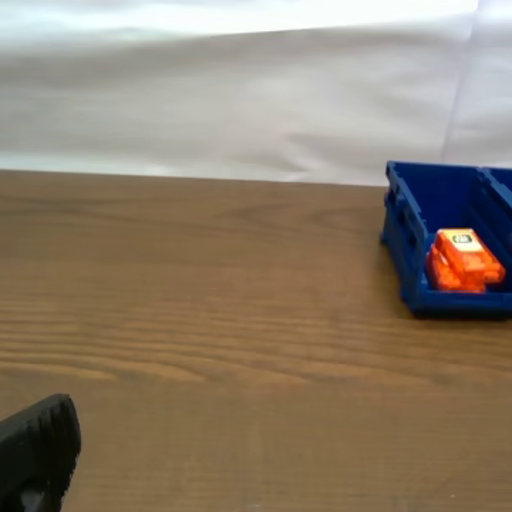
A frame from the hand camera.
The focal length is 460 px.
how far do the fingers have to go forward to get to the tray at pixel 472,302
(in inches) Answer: About 9.8 inches.
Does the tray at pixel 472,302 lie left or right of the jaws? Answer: Right.
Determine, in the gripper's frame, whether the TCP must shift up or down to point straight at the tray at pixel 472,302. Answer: Down.
